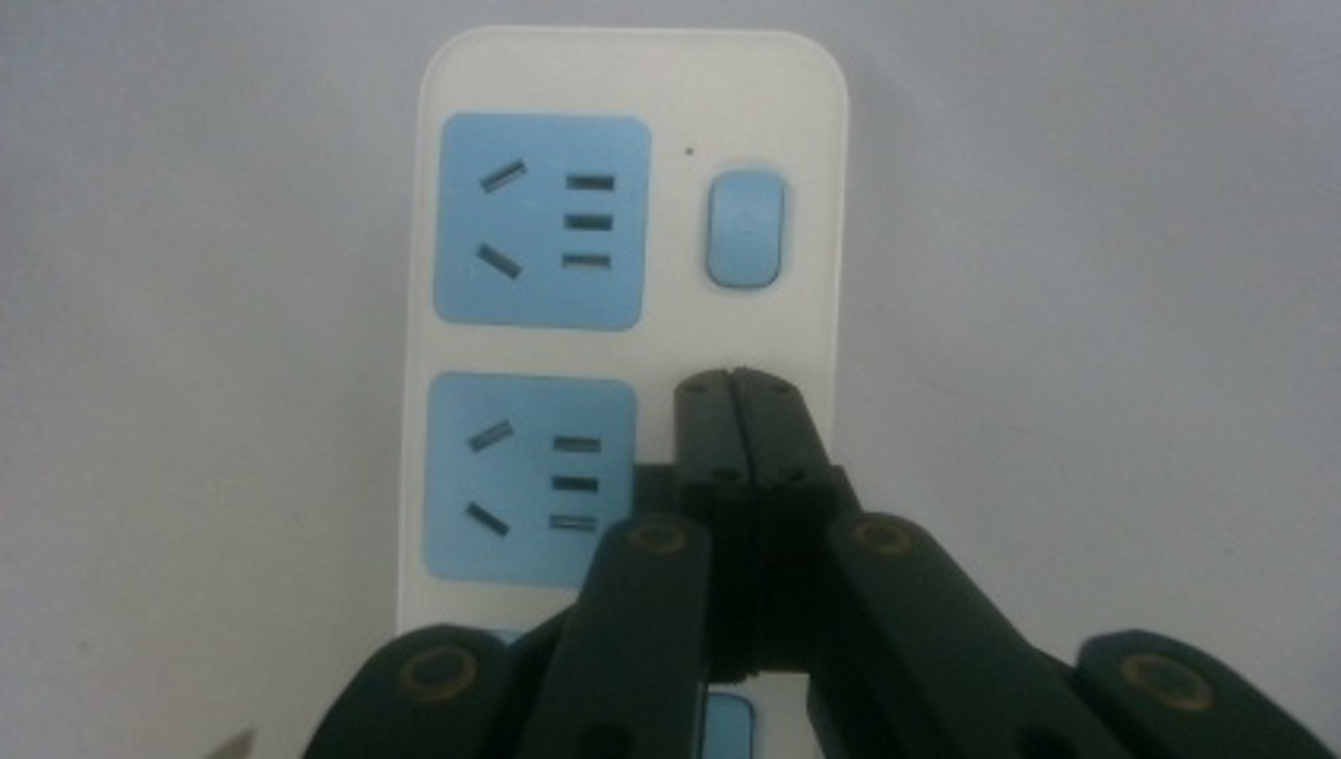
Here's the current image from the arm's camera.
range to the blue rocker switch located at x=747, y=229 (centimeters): 11
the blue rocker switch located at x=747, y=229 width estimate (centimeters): 1
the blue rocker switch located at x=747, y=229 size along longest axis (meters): 0.02
